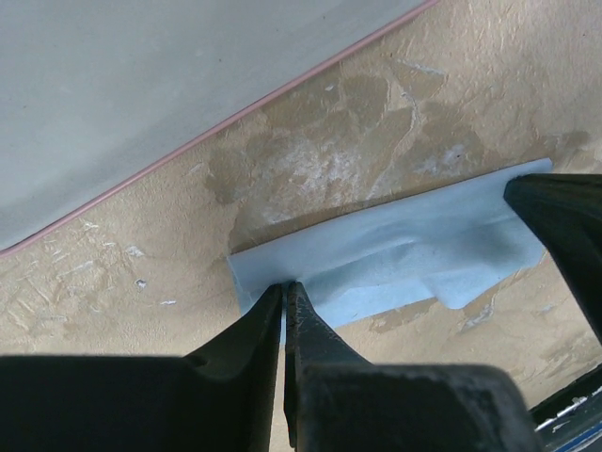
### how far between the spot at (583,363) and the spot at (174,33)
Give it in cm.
32.5 cm

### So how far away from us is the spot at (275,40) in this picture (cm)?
10.3 cm

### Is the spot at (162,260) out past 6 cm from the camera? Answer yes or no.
yes

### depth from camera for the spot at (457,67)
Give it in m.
0.123 m

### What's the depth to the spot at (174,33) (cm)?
9.6 cm

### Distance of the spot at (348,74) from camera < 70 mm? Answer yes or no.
no

